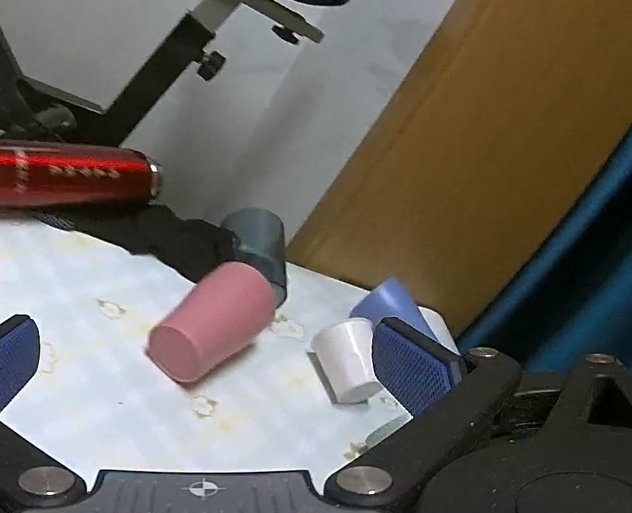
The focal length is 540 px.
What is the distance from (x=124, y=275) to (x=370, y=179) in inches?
12.58

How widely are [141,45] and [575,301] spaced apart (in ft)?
3.094

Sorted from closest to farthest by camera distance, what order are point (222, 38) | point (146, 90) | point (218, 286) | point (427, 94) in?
point (218, 286) → point (427, 94) → point (146, 90) → point (222, 38)

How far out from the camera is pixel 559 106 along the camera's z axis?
600mm

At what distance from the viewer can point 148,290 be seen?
45.1 centimetres

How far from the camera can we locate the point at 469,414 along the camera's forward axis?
3.31 inches

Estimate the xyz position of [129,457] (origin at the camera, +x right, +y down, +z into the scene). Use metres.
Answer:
(-0.114, 0.133, 0.316)

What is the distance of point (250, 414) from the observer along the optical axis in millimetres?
414

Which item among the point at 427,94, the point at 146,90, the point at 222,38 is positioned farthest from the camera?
the point at 222,38

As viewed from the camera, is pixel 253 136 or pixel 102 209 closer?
pixel 102 209

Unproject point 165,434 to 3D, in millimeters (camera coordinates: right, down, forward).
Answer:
(-99, 126, 349)

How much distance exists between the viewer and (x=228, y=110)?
114.4 cm

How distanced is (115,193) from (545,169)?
52.6 cm

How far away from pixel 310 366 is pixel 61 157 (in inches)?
11.67

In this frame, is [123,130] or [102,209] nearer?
[102,209]

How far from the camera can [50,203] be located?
419mm

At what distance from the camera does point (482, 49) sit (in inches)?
21.63

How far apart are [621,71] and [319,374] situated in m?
0.520

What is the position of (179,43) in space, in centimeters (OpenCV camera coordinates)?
(-20.8, -33.4, 77.8)

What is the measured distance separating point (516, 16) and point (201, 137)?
810mm

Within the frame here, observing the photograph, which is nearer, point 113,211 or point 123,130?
point 113,211

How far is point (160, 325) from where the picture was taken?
378mm

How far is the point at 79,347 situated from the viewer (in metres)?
0.359
